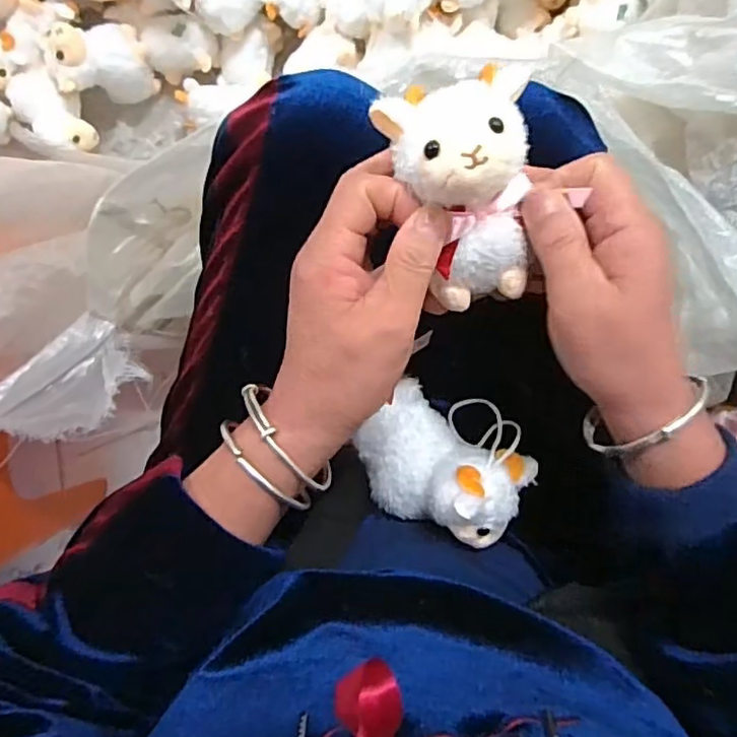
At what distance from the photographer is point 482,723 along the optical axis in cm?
26.4

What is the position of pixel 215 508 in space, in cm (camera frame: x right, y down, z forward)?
(-7.5, 6.8, 30.8)

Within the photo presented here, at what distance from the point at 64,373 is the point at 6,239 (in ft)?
0.406

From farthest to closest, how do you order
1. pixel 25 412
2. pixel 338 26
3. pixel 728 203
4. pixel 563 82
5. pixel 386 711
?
pixel 338 26 > pixel 728 203 > pixel 25 412 > pixel 563 82 > pixel 386 711

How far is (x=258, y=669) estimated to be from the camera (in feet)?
1.013

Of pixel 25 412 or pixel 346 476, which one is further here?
pixel 25 412

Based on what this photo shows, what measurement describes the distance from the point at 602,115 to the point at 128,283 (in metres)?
0.442

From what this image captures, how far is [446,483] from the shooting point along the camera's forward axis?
0.363 metres

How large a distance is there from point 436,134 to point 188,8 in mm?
539

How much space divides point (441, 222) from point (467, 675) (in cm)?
21.3

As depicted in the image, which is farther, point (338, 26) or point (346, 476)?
point (338, 26)

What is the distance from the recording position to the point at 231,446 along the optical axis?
1.023ft

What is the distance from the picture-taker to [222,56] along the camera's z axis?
734 mm

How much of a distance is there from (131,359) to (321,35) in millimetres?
410

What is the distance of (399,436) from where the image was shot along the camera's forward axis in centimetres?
38.8

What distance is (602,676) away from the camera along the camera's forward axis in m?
0.322

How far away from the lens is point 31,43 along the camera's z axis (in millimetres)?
684

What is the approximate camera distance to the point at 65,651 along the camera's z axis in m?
0.302

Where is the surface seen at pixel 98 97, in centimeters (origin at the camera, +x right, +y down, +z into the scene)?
(-31.7, -31.8, 74.2)

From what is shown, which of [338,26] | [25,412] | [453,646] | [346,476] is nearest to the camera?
[453,646]

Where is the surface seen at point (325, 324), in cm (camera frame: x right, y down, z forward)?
(-1.9, -2.0, 28.2)

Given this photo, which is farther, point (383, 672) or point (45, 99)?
point (45, 99)

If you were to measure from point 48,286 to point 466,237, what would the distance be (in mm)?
421
